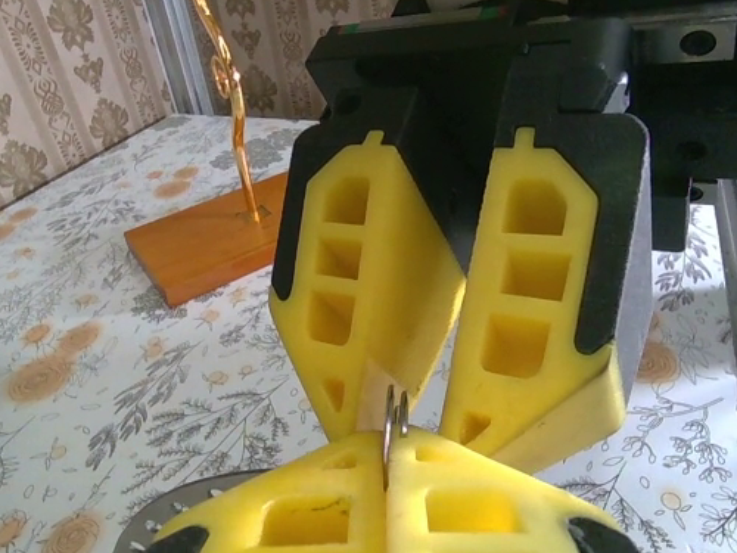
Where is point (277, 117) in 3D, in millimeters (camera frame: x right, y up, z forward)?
(-136, 239, 851)

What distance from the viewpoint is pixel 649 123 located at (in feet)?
0.38

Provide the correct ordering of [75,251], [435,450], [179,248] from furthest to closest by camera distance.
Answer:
[75,251] → [179,248] → [435,450]

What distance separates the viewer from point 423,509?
0.07m

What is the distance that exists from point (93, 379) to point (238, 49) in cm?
57.4

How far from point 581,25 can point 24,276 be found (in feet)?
1.77

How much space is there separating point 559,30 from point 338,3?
67.7 cm

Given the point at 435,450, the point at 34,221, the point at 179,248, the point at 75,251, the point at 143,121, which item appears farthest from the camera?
the point at 143,121

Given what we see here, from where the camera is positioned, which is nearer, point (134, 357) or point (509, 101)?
point (509, 101)

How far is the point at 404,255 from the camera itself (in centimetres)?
11.8

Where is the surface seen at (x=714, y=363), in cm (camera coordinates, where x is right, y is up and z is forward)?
(20.9, -5.2, 34.4)

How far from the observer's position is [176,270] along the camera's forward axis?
1.520ft

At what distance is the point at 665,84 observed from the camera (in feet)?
0.37

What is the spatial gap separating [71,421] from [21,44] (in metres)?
0.49

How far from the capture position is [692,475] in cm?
28.8

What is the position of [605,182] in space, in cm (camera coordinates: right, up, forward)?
(3.8, 1.5, 9.2)

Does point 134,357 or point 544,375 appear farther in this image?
point 134,357

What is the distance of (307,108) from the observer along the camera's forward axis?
0.82m

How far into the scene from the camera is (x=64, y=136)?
2.318 ft

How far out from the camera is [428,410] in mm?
340

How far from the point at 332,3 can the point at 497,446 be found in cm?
72.3

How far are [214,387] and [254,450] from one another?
63 mm
